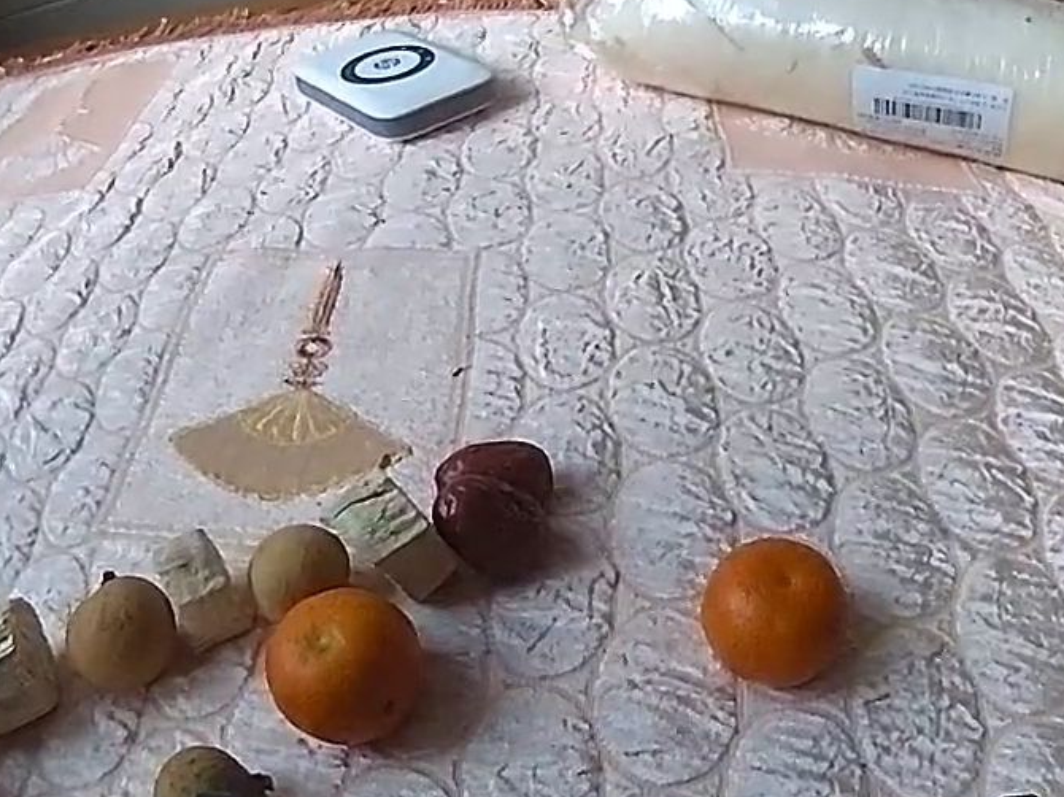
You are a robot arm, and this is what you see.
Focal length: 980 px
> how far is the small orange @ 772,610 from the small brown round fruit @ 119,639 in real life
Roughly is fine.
149 millimeters
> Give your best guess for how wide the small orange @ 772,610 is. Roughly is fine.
31 millimeters
